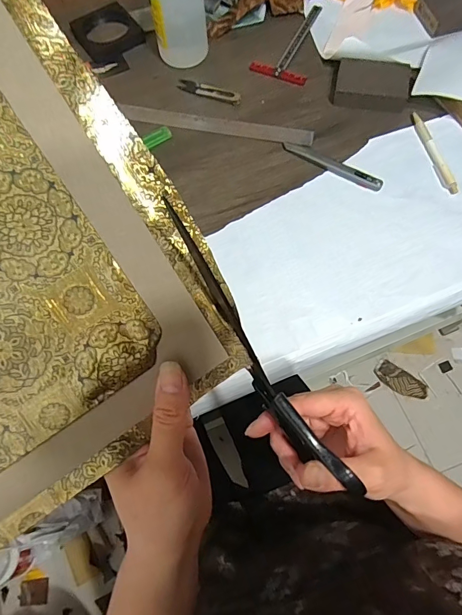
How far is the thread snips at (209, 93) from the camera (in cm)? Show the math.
Opposite edges: (177, 84), (240, 99)
Physical size across the line of sight ≈ 9.6 cm
Size in pixels = √((240 − 177)² + (99 − 84)²) = 65 px
Focal length ≈ 400 px
Depth = focal length × physical size ÷ size in pixels = 400 × 9.6 ÷ 65 = 59.1 cm
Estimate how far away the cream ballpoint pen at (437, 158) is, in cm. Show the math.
Opposite edges: (411, 114), (455, 194)
Physical size across the line of sight ≈ 12.2 cm
Size in pixels = √((455 − 411)² + (194 − 114)²) = 91 px
Depth = focal length × physical size ÷ size in pixels = 400 × 12.2 ÷ 91 = 53.6 cm
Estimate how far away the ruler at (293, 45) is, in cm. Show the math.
Opposite edges: (315, 5), (298, 86)
Physical size across the line of sight ≈ 12.9 cm
Size in pixels = √((315 − 298)² + (86 − 5)²) = 83 px
Depth = focal length × physical size ÷ size in pixels = 400 × 12.9 ÷ 83 = 62.2 cm
